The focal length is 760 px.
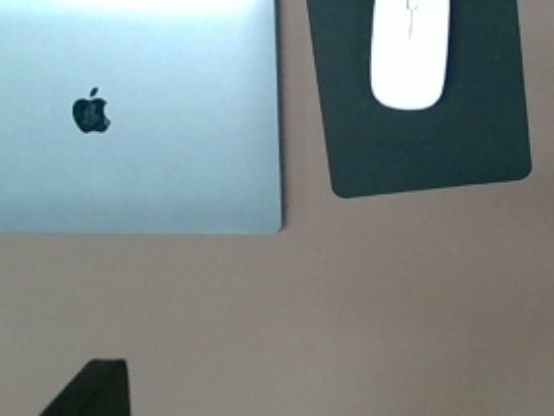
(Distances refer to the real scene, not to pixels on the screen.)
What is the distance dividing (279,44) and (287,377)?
11.27 inches

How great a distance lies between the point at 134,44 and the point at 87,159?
0.340 feet

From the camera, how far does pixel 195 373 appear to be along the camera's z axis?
2.278 feet

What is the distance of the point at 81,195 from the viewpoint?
0.656 m

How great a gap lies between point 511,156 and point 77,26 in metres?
0.358

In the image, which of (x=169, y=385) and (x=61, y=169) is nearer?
(x=61, y=169)

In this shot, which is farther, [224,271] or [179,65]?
[224,271]

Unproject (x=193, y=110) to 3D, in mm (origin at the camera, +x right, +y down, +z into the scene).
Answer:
(-65, -78, 616)

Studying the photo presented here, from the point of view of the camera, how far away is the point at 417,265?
2.080 ft

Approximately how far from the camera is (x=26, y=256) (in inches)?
27.00

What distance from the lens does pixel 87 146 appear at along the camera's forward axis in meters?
0.641

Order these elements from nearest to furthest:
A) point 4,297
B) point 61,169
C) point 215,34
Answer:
point 215,34 → point 61,169 → point 4,297

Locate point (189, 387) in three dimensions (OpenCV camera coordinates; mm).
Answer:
(-72, 153, 699)

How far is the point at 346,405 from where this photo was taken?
68.1cm

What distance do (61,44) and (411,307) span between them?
0.353 meters

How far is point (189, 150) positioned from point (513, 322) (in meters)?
0.304

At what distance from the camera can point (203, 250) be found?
659mm

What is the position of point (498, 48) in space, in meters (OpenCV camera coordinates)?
(0.172, -0.125, 0.571)

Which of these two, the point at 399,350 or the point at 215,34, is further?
the point at 399,350

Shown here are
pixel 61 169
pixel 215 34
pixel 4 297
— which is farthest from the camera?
pixel 4 297

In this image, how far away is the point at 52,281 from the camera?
27.12 inches

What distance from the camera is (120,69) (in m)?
0.616

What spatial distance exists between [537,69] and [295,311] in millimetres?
284
